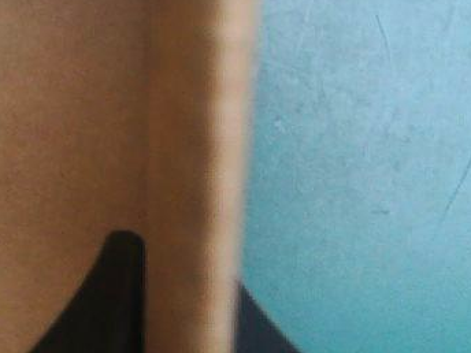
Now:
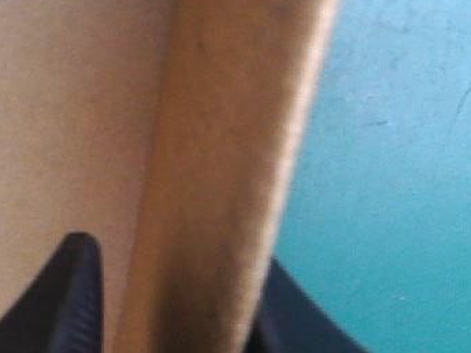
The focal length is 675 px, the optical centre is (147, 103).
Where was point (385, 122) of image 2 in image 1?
[388, 211]
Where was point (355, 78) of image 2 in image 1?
[366, 174]
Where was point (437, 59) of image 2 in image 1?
[431, 165]
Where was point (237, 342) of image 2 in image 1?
moved
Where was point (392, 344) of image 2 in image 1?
out of view
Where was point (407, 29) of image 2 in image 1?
[408, 140]
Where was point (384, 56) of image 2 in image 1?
[389, 159]
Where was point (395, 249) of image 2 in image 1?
[392, 318]
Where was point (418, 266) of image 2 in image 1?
[411, 334]
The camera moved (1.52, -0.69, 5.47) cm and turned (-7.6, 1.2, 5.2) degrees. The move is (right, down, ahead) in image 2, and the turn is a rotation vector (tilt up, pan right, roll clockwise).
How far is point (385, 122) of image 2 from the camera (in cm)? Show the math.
Match in image 1: (388, 211)
Lens distortion: small
Without the rotation = (388, 211) rotated by (7.6, -1.2, -5.2) degrees = (374, 99)
Parallax in y = 99 - 122 = -23 px
Pixels from centre = 99 - 103 = -4 px
Depth = (focal length · move down - pixels from centre · move ahead) / parallax = (675 · (-0.69) - (-4) · 5.47) / (-23) = (-465.75 - (-21.88)) / (-23) = -443.87 / (-23) = 19.3 cm
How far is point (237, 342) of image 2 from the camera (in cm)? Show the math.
Match in image 1: it moved, so can't triangulate
Depth by eye ≈ 8.9 cm
